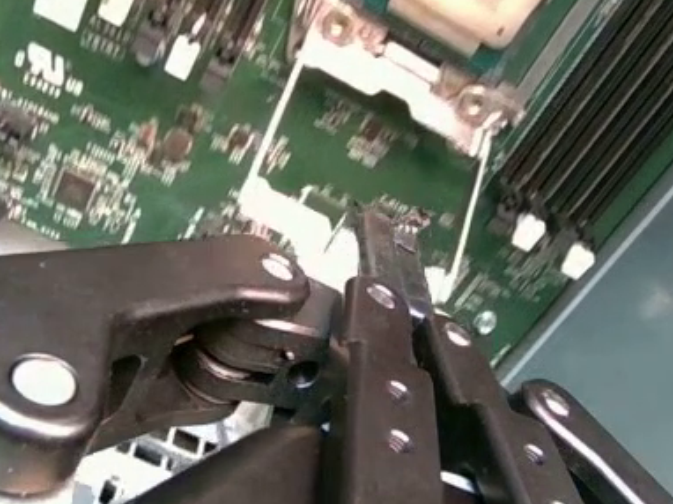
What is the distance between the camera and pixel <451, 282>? 0.24 metres
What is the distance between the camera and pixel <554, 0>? 0.20 metres
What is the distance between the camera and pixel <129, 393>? 0.09 metres
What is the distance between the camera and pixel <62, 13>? 0.20 metres
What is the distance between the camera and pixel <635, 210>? 0.23 metres
